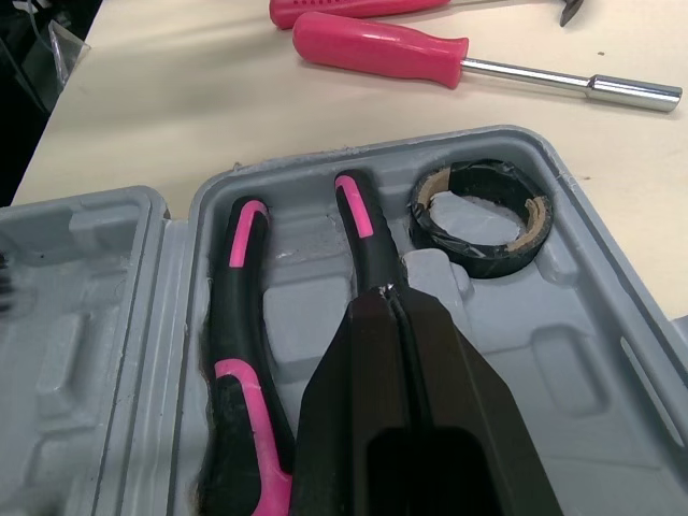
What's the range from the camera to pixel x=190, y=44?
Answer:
26.6 cm
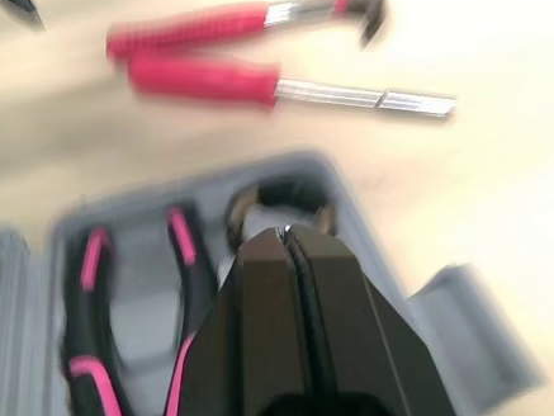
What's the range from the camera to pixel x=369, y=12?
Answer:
33.2 cm
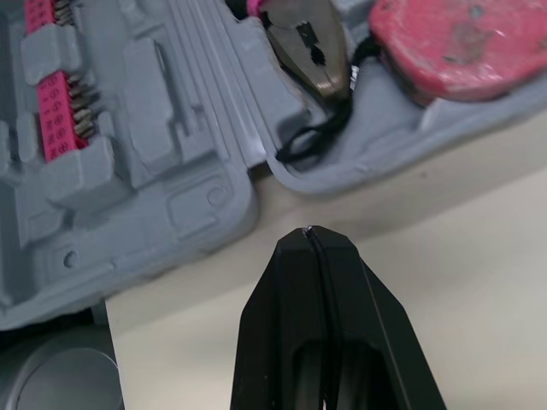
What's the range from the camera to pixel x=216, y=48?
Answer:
14.1 cm
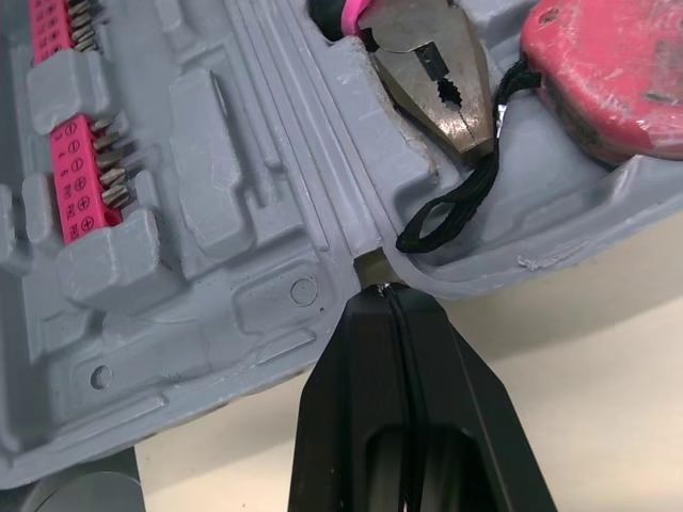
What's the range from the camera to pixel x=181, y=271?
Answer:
13.0 cm
